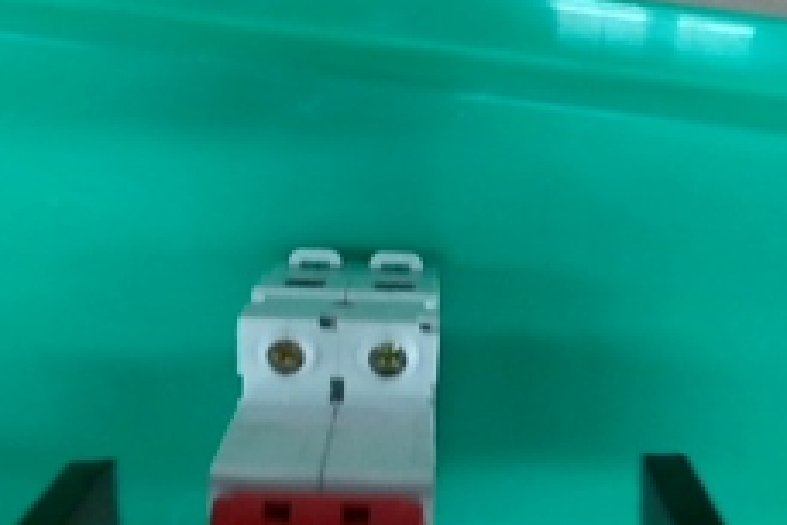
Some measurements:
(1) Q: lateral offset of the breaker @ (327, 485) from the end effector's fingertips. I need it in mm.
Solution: left: 7 mm
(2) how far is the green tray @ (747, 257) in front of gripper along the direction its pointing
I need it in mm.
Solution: 43 mm
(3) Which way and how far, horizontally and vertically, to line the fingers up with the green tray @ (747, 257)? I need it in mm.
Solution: right: 79 mm, up: 29 mm
